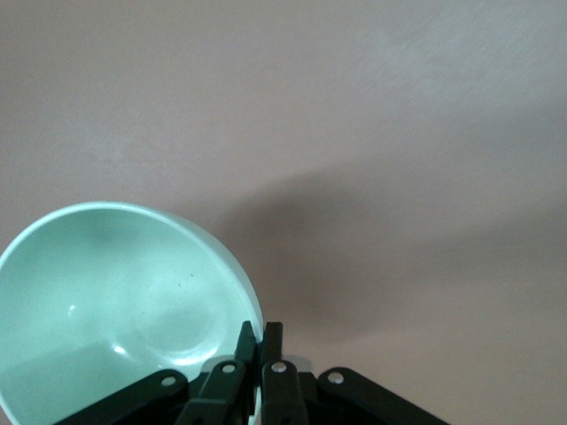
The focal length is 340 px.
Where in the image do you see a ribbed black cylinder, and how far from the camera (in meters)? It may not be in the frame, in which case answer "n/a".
n/a
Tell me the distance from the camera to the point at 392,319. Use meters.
0.270
